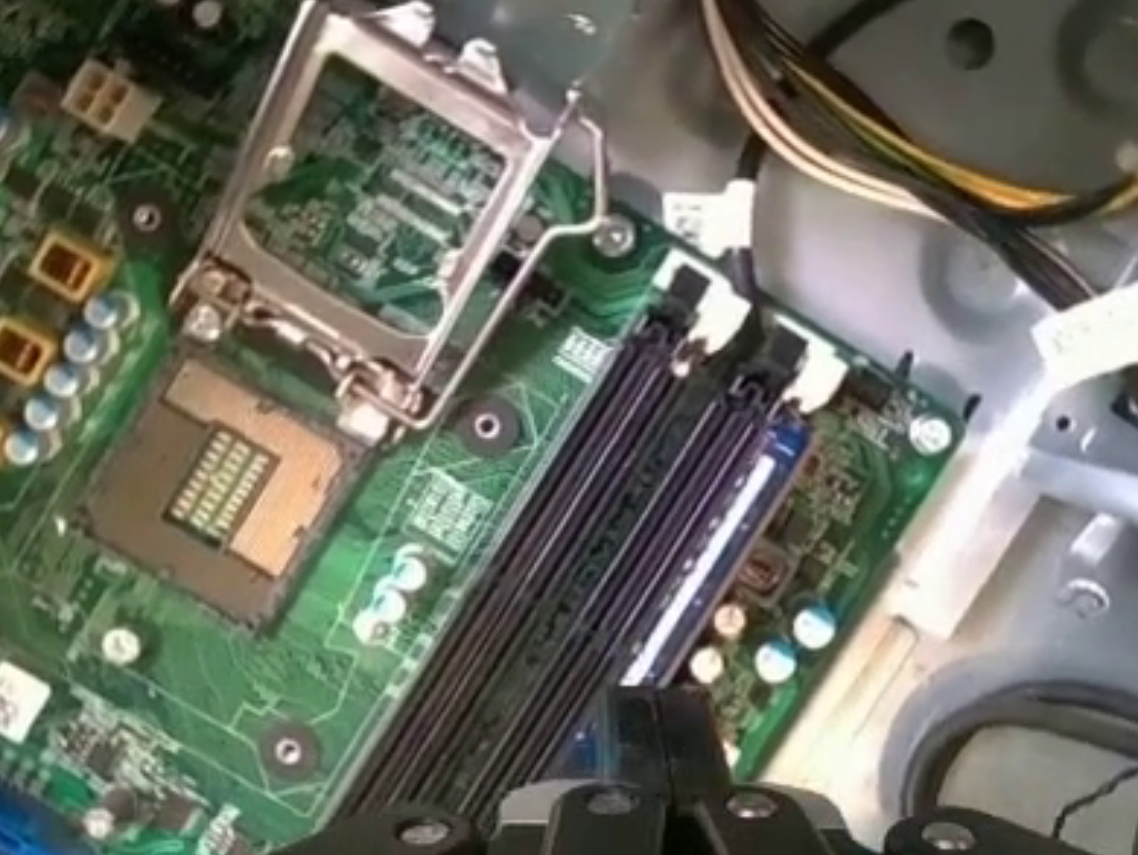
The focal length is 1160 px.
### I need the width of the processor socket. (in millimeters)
41

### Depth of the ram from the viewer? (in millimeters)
219

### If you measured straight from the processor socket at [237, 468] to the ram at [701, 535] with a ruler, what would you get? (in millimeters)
90

